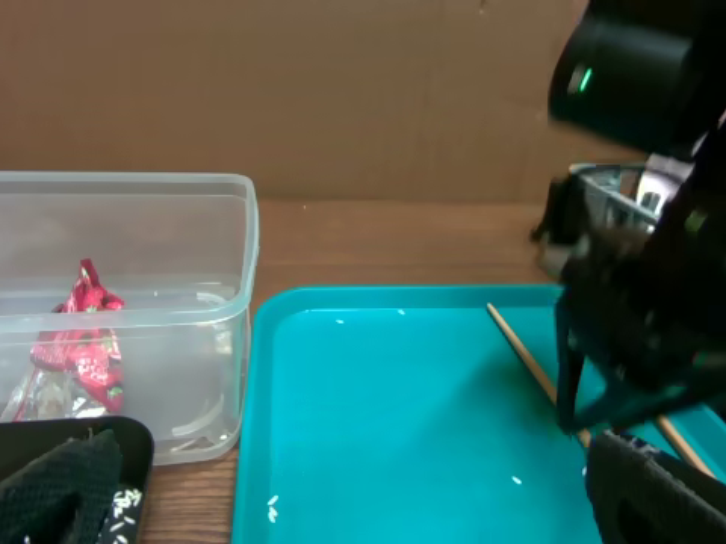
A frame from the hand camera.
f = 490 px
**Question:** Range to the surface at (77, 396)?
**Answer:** Around 24.0 cm.

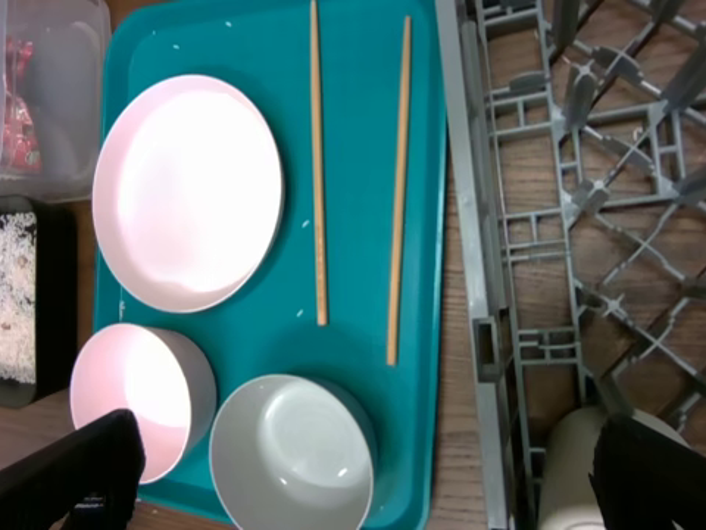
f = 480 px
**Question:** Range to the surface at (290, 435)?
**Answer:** Around 35.5 cm.

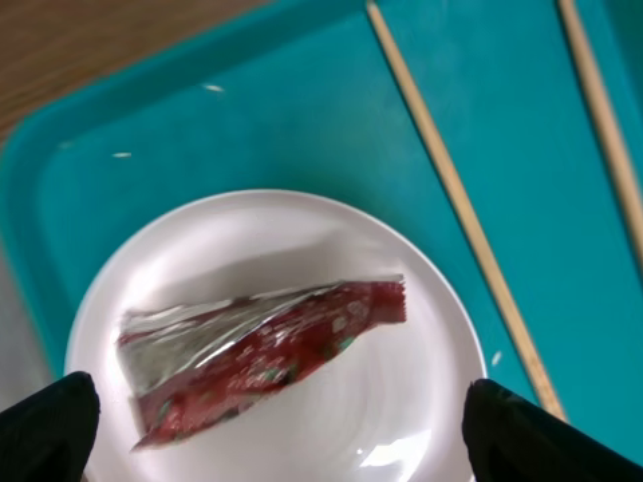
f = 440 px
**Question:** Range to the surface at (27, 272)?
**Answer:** Around 20.0 cm.

